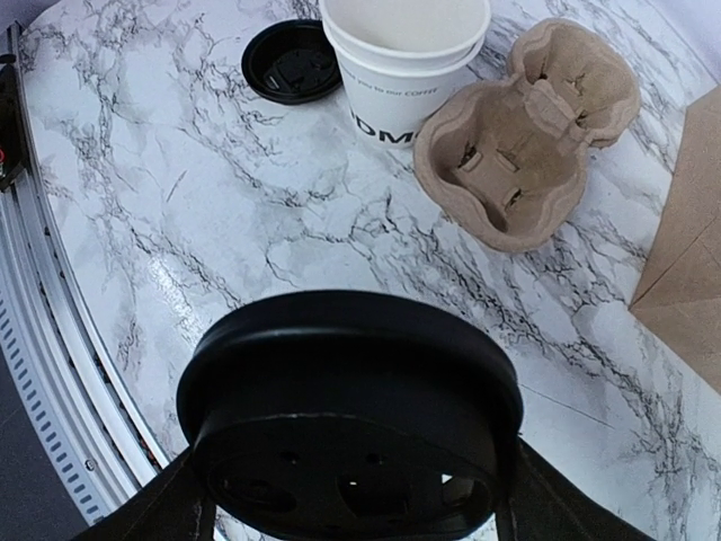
Of pixel (664,83) and pixel (62,482), the one in front from the camera's view is pixel (62,482).
The camera sees pixel (277,210) at a depth of twenty-eight centimetres.
Looking at pixel (295,389) and pixel (482,132), what sits nearer the lens is pixel (295,389).
Measured from the camera, the farther of pixel (216,50) and pixel (526,437) is pixel (216,50).
Pixel (295,389) and pixel (526,437) are twenty-five centimetres apart.
